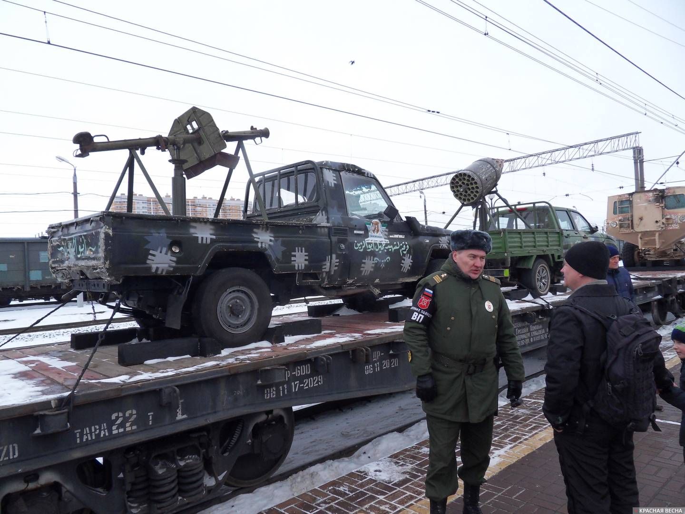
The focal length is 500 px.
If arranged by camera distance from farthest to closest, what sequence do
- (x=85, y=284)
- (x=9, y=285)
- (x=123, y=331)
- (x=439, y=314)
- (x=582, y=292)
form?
(x=9, y=285)
(x=123, y=331)
(x=85, y=284)
(x=439, y=314)
(x=582, y=292)

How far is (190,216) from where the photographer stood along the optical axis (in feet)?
12.8

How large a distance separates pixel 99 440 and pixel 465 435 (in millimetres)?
2341

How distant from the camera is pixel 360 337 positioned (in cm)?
486

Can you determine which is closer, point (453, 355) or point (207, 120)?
point (453, 355)

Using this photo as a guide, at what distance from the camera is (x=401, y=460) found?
179 inches

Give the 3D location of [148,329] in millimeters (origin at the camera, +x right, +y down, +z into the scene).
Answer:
(-1829, 684, 4727)

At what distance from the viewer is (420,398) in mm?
3205

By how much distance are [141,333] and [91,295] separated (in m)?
0.63

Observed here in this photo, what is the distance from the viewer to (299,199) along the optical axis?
5.82 m

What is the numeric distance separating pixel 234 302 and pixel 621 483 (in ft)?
9.97

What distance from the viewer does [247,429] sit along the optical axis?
12.7 feet

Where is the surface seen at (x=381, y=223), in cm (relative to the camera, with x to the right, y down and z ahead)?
(46, -39, 588)

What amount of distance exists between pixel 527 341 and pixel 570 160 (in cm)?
2302

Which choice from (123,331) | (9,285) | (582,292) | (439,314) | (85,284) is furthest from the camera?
(9,285)

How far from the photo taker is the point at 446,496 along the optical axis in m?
3.27

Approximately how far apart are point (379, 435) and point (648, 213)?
1364 centimetres

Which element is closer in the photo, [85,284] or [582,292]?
[582,292]

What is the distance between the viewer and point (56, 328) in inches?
340

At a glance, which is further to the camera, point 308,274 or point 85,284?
point 308,274

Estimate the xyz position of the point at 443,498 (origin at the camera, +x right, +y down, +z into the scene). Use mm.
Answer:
(655, 1572, 3262)

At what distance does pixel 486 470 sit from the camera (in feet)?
13.6

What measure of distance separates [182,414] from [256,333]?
120 cm
